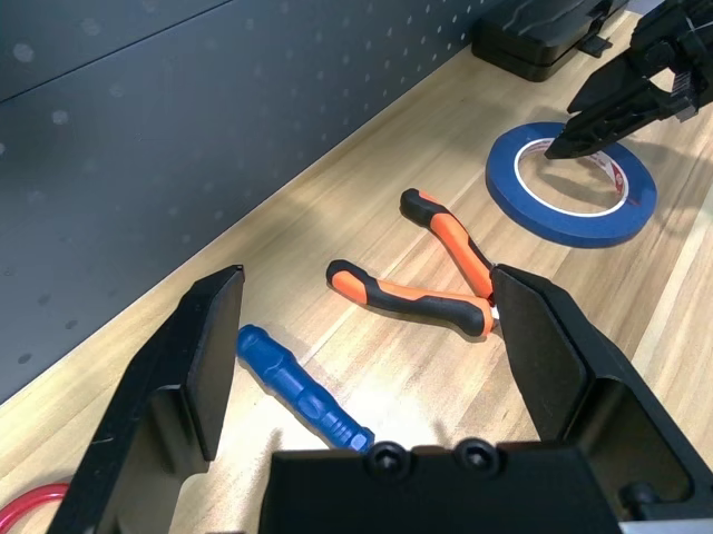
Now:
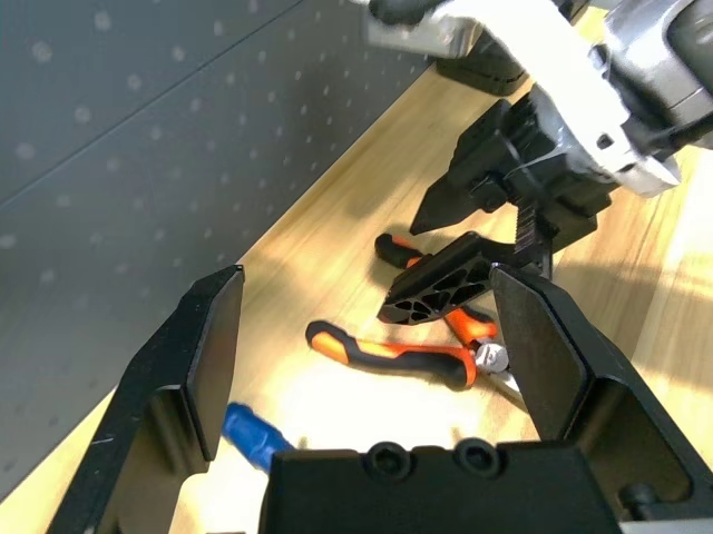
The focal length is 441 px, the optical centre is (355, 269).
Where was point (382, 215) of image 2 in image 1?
[411, 172]
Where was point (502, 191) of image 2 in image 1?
moved
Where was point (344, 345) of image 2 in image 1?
[365, 284]
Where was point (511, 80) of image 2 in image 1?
[546, 65]
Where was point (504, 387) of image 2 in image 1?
hidden
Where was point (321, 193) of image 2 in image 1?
[351, 148]
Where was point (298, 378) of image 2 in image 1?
[315, 313]
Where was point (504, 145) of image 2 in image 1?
moved
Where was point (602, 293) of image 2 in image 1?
[623, 267]
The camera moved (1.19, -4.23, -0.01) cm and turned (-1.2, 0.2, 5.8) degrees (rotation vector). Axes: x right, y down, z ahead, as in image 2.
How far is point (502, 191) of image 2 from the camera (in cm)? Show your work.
In image 1: it moved, so can't triangulate
Depth ≈ 21.4 cm
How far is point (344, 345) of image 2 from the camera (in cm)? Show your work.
In image 1: (365, 284)
Lens distortion: small
Corrected for the turn = (365, 284) rotated by (1.2, -0.2, -5.8) degrees = (364, 274)
Shift in y = 274 − 345 = -71 px
Pixels from centre = 274 − 269 = 5 px
Depth = (focal length × move down − pixels from centre × move ahead) / shift = (441 × (-4.23) − 5 × (-0.01)) / (-71) = (-1865.43 − (-0.05)) / (-71) = -1865.38 / (-71) = 26.3 cm
